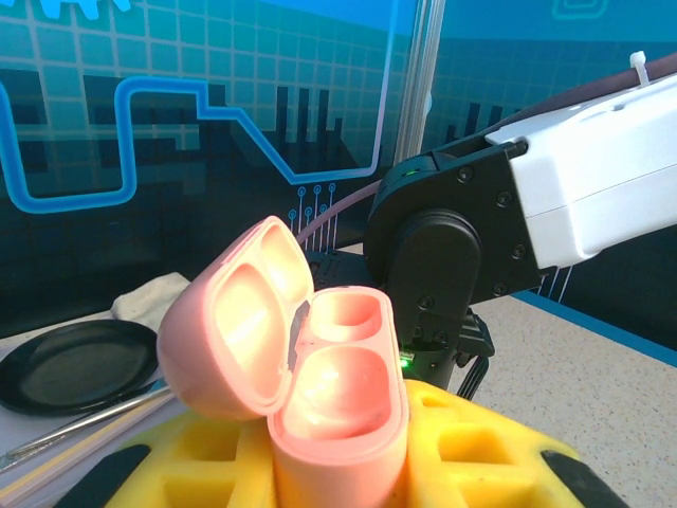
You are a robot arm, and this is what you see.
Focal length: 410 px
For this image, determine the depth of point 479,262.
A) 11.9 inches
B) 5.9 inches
B) 5.9 inches
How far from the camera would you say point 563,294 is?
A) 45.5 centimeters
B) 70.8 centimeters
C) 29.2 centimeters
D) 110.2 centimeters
B) 70.8 centimeters
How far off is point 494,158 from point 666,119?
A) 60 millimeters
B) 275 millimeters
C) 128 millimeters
A) 60 millimeters
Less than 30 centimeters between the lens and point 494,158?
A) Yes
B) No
A) Yes
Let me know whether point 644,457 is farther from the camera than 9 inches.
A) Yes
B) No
A) Yes
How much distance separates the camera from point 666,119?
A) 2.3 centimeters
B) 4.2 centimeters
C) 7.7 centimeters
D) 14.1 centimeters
D) 14.1 centimeters
